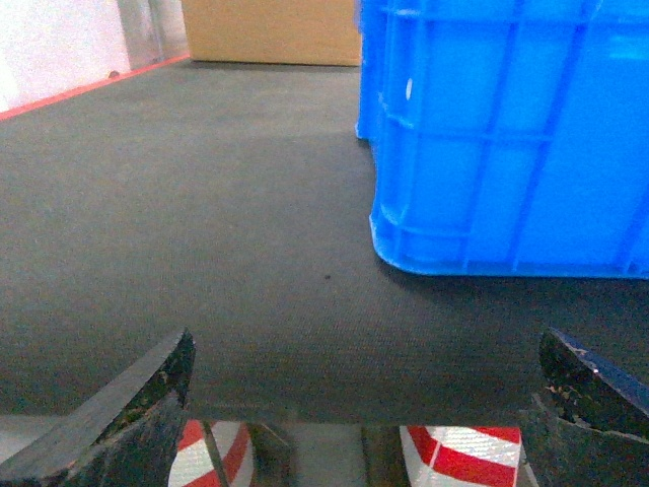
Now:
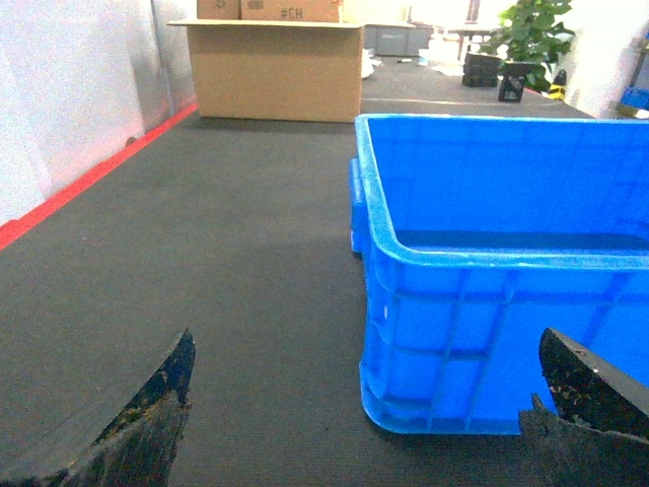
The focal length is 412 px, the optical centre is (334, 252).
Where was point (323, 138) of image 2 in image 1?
[324, 74]
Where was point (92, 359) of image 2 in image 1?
[38, 216]
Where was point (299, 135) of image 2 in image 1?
[298, 72]
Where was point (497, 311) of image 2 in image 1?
[570, 55]
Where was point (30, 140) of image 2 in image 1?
out of view
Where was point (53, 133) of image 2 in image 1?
[20, 35]
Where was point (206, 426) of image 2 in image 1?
[173, 272]
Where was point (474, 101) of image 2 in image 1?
hidden
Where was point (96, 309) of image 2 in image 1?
[52, 179]
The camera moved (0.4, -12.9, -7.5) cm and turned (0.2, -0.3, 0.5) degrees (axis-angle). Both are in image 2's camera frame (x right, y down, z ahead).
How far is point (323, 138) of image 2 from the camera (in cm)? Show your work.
Same point in image 1: (324, 74)
Lens distortion: small
With the camera's turn undone = (324, 74) rotated by (-0.2, 0.3, -0.5) degrees = (325, 76)
Disparity in y = 76 − 138 = -62 px
Pixels from centre = 76 − 252 = -176 px
Depth = (focal length × move down − pixels from centre × move ahead) / disparity = (412 × (-12.9) − (-176) × (-7.5)) / (-62) = (-5314.8 − 1320) / (-62) = -6634.8 / (-62) = 107.0 cm
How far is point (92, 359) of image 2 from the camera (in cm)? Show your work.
Same point in image 1: (38, 216)
Lens distortion: small
With the camera's turn undone = (38, 216) rotated by (-0.2, 0.3, -0.5) degrees = (41, 220)
Disparity in y = 220 − 359 = -139 px
Pixels from centre = 220 − 252 = -32 px
Depth = (focal length × move down − pixels from centre × move ahead) / disparity = (412 × (-12.9) − (-32) × (-7.5)) / (-139) = (-5314.8 − 240) / (-139) = -5554.8 / (-139) = 40.0 cm
